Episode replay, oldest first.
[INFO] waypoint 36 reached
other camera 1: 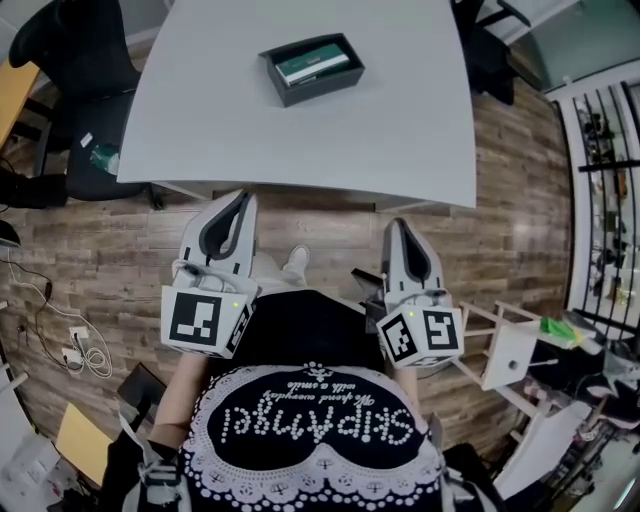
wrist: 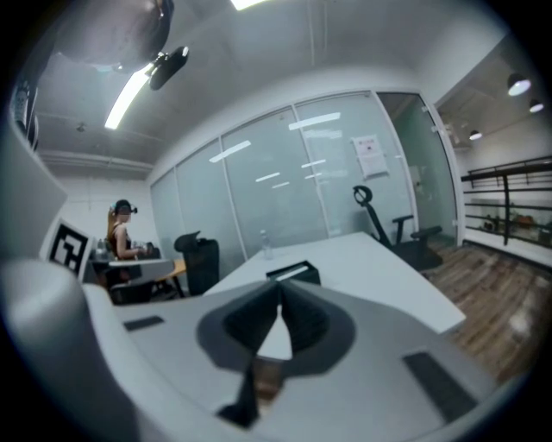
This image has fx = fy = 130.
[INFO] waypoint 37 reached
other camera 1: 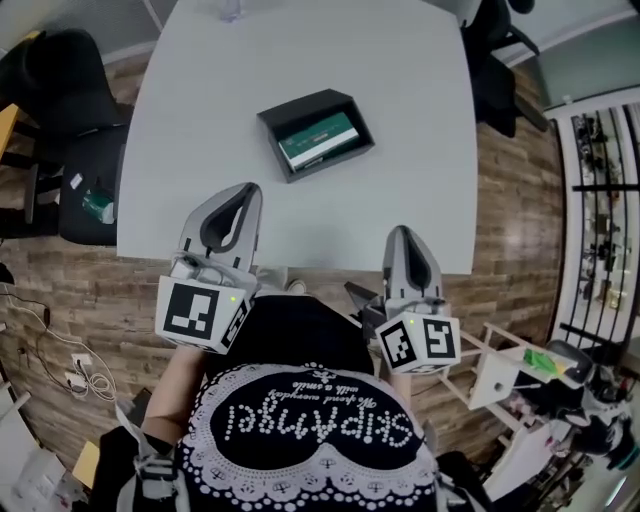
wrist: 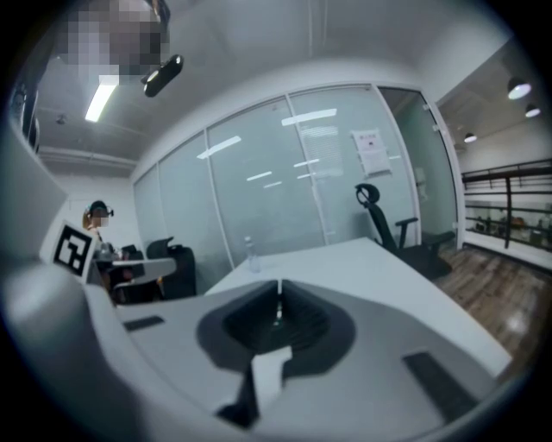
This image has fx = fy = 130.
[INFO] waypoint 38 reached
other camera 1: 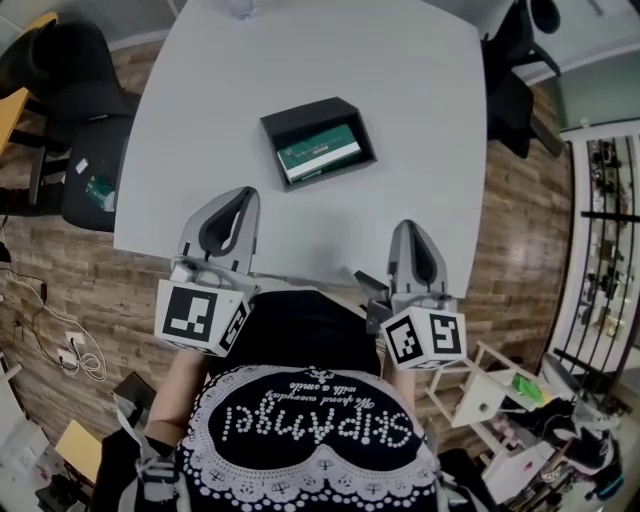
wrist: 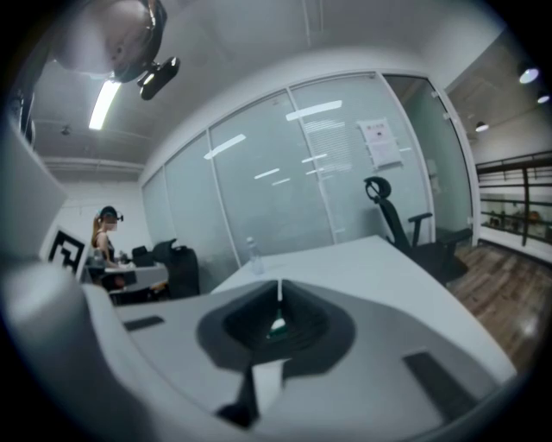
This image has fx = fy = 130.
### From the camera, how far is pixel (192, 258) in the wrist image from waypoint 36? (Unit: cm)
99.3 centimetres

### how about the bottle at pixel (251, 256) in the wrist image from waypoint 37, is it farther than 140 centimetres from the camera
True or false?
false

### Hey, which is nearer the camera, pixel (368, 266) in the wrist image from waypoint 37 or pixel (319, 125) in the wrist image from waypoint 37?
pixel (368, 266) in the wrist image from waypoint 37

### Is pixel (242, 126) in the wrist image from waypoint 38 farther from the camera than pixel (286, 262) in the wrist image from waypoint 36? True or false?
true

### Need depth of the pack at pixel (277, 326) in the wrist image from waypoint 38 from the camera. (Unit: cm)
24.6 centimetres

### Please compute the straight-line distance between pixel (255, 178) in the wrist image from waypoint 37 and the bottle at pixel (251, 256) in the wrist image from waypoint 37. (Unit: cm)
84.7 centimetres

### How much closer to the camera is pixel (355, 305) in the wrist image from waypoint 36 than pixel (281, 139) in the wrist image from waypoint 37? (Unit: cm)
115.0 centimetres

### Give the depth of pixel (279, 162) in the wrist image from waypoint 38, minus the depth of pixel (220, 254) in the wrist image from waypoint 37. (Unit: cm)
-27.9 centimetres

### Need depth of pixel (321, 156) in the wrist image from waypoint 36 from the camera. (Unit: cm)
132.4 centimetres

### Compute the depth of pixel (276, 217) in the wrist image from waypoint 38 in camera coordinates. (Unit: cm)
126.5 centimetres

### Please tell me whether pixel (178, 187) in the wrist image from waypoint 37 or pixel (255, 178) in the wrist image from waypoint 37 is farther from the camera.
pixel (178, 187) in the wrist image from waypoint 37

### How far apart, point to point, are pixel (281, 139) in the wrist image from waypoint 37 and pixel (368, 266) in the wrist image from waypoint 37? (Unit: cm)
131.0 centimetres

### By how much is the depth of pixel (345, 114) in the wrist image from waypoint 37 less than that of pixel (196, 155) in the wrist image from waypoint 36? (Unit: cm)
72.2 centimetres

